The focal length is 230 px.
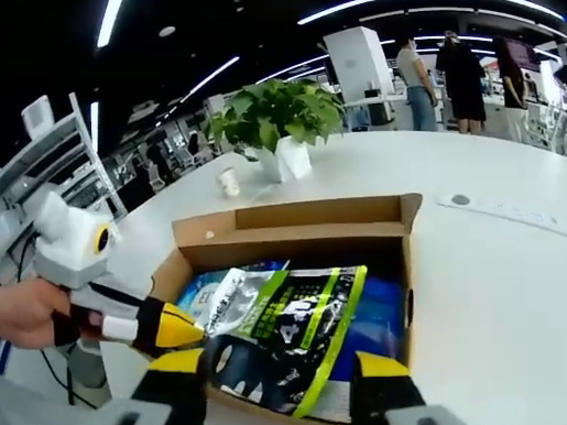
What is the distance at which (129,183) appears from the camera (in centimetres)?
223.9

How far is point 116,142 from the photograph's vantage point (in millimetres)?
4447

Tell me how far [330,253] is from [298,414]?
0.472 ft

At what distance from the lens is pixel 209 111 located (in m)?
5.557

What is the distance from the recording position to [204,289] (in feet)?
0.916

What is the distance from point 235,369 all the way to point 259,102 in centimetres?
52.3

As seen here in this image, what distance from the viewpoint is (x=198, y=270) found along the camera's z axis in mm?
311

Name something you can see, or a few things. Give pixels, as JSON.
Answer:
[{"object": "white table", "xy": [510, 282]}]

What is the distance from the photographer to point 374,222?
31.9 centimetres

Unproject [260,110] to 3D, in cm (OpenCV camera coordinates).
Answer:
(-5.4, -25.0, 52.4)

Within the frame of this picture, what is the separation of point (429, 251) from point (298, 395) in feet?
0.829

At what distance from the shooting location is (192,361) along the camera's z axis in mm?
83

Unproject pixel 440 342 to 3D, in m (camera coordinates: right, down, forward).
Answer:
(0.152, 0.116, 0.156)

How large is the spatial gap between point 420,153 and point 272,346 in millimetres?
660

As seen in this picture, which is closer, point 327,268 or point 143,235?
point 327,268

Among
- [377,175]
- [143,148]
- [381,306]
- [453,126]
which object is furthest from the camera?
[143,148]

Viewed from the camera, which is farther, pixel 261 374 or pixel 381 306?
pixel 381 306

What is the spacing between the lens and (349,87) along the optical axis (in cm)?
480.6
